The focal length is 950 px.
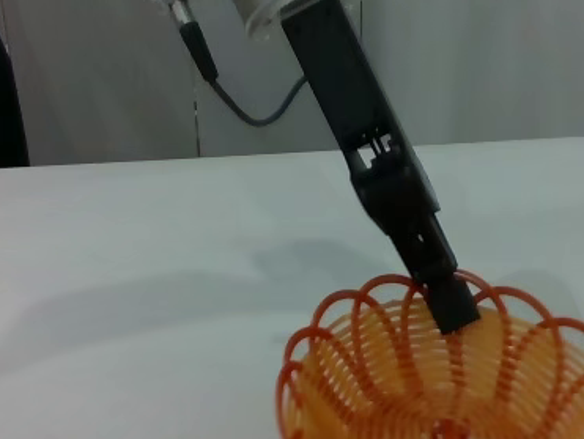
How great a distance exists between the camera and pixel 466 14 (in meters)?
1.222

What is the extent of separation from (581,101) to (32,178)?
54.0 cm

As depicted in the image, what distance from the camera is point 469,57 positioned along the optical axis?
1223 mm

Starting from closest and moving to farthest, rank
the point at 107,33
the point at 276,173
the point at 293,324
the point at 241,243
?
the point at 293,324, the point at 241,243, the point at 276,173, the point at 107,33

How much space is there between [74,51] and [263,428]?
1290 mm

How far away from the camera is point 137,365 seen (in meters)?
0.488

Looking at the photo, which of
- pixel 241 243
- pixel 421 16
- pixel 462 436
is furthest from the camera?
pixel 421 16

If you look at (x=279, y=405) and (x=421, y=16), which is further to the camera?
(x=421, y=16)

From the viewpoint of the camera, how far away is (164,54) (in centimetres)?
165.0

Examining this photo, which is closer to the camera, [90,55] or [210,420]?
[210,420]

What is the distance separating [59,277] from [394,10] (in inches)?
41.11

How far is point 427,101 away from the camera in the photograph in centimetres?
140.0

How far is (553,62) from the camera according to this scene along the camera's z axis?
39.60 inches

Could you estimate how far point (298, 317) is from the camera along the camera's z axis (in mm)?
535

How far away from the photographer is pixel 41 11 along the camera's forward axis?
159.6 centimetres

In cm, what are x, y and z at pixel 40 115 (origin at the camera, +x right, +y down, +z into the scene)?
(-41.8, -17.2, 166.3)

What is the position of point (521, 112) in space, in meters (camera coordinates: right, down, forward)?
(0.265, -0.124, 1.090)

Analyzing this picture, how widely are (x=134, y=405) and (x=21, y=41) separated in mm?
1267

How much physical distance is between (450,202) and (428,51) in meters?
0.715

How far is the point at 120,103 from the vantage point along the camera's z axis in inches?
65.79

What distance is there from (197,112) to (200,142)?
0.182ft

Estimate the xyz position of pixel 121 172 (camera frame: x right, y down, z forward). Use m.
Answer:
(-0.127, -0.035, 0.739)

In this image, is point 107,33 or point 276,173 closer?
point 276,173
